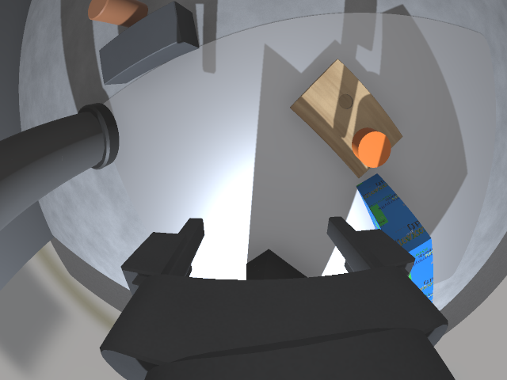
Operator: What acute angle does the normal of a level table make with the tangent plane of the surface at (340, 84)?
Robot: 90 degrees
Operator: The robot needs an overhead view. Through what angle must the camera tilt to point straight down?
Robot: 29 degrees
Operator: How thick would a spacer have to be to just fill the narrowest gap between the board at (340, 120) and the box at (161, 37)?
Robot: 4.0 inches
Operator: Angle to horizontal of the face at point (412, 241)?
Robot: 90 degrees
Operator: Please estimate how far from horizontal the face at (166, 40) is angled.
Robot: 1 degree
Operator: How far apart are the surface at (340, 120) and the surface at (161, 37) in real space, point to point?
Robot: 6.4 inches
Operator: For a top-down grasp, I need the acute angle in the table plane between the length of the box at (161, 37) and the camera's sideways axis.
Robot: 11 degrees
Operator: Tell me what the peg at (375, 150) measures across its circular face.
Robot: 1.2 inches
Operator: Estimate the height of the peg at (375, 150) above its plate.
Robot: 0.7 inches
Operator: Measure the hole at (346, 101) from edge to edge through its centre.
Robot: 0.5 inches
